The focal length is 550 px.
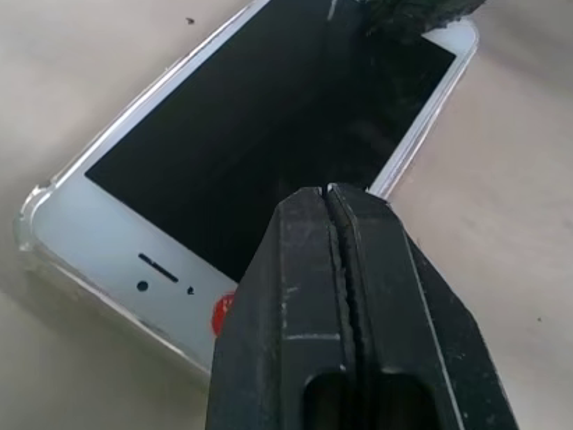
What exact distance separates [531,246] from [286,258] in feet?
0.291

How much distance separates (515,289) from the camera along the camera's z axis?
0.420ft

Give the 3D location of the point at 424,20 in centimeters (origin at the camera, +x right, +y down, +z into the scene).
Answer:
(3.7, -5.2, 14.4)

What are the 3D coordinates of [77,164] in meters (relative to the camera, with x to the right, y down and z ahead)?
(-0.044, -0.011, 0.115)

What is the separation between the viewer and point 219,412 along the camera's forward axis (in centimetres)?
5.7

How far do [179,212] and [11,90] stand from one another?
5.3 cm

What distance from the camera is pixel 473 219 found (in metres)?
0.135

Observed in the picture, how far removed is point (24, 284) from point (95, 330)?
0.017m

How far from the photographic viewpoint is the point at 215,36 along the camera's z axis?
141mm

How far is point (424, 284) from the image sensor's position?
68mm

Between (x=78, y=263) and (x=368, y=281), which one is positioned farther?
(x=78, y=263)

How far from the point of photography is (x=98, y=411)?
0.316 ft

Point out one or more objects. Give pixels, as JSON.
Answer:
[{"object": "clear case", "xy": [31, 226]}]

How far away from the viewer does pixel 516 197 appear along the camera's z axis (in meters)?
0.141

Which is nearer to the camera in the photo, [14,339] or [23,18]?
[14,339]

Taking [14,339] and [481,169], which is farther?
[481,169]

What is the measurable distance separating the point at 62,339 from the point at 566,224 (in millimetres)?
121

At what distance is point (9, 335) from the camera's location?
3.93 inches
